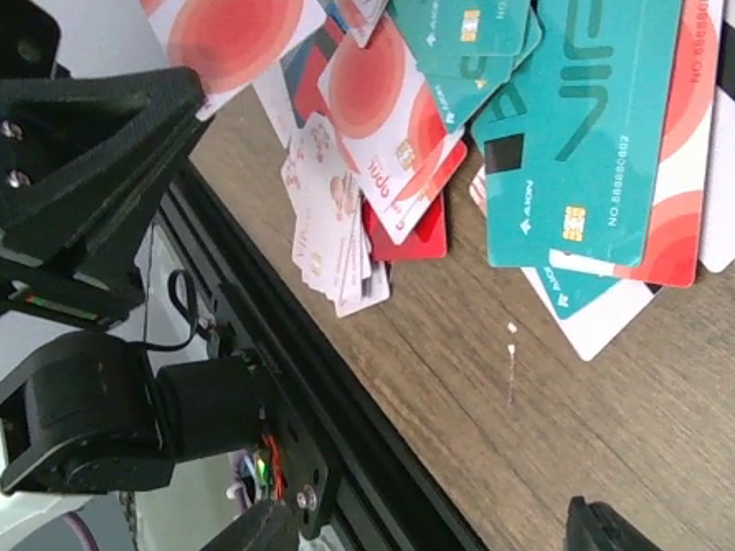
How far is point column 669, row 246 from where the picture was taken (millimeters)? ~178mm.
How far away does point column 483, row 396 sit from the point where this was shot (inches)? ~10.1in.
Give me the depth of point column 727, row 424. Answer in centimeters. ~16.9cm.
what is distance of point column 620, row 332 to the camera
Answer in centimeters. ~19.9cm.
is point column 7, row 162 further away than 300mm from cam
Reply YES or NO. NO.
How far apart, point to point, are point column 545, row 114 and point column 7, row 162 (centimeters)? ~17.5cm.
